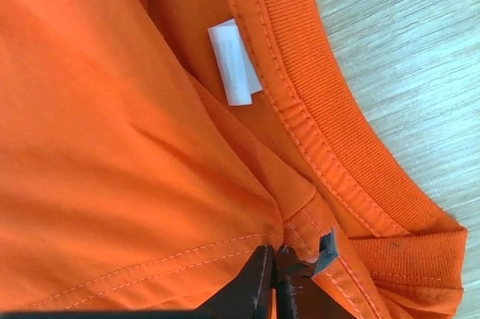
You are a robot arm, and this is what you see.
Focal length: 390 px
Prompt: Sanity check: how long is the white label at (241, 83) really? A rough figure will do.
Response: 1 inch

